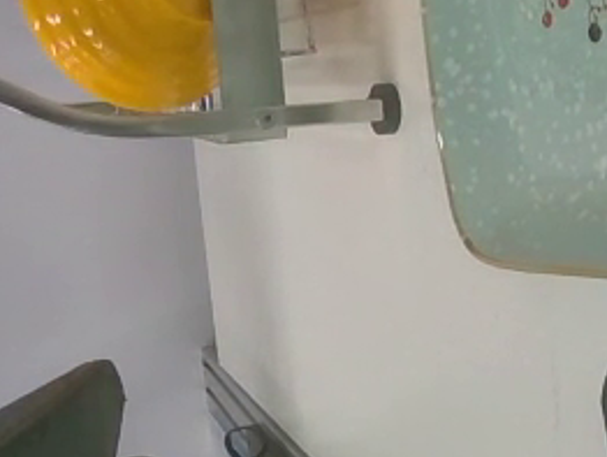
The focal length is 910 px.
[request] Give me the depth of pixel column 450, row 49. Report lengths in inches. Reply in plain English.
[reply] The range from the camera to pixel column 450, row 49 is 12.4 inches.
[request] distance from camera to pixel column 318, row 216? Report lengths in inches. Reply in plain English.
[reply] Pixel column 318, row 216 has a depth from the camera of 21.4 inches.
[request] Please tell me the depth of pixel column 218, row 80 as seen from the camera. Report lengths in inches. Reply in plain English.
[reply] The camera sees pixel column 218, row 80 at a depth of 16.1 inches.
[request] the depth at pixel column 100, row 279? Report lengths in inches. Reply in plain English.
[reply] The estimated depth of pixel column 100, row 279 from the camera is 35.9 inches.
